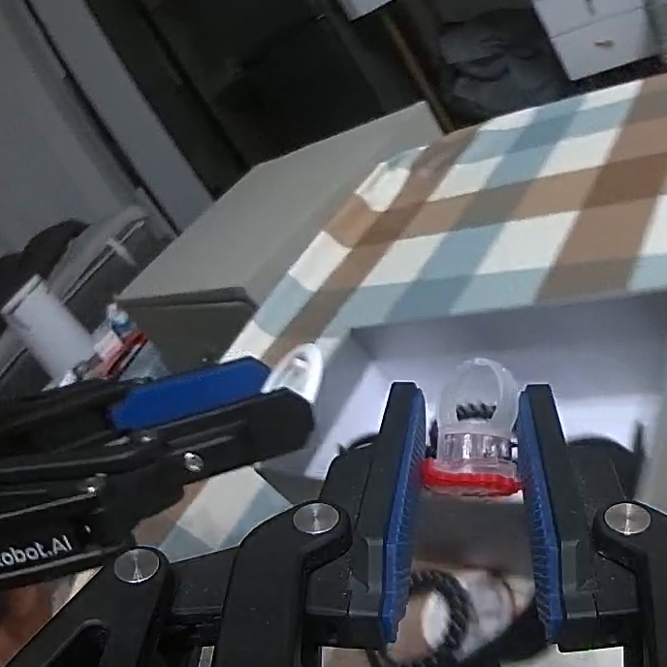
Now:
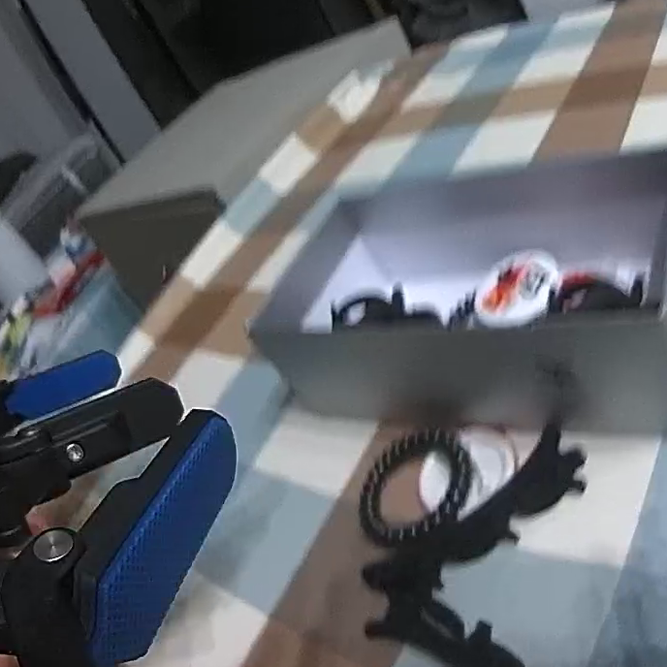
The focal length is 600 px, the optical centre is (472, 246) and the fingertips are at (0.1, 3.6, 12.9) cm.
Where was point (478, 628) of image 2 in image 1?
out of view
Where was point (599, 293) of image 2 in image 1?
[593, 450]
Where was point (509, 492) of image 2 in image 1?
[504, 637]
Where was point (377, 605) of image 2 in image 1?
out of view
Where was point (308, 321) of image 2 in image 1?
[317, 457]
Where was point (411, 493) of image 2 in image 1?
[414, 631]
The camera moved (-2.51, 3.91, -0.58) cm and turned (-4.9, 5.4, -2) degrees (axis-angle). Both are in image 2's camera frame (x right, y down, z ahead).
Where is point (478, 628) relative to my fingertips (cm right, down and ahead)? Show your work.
In image 1: out of view, so can't triangulate
Depth by eye ≈ 16.3 cm
Right of the camera ≈ 0.2 cm
Down from the camera ≈ 12.2 cm
From the fingertips = (right, down, depth) − fingertips = (0.2, 12.2, 16.3) − (0.1, 3.6, 12.9) = (0.1, 8.6, 3.4) cm
Between the fingers? no
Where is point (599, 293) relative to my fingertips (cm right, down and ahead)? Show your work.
In image 1: (593, 450)
Lens distortion: too large to triangulate
Depth by eye ≈ 21.3 cm
Right of the camera = (x − centre x) × depth / focal length = (599 − 472) × 21.3 / 600 = 4.5 cm
Down from the camera = (y − centre y) × depth / focal length = (293 − 246) × 21.3 / 600 = 1.7 cm
From the fingertips = (right, down, depth) − fingertips = (4.5, 1.7, 21.3) − (0.1, 3.6, 12.9) = (4.4, -1.9, 8.4) cm
Between the fingers? no
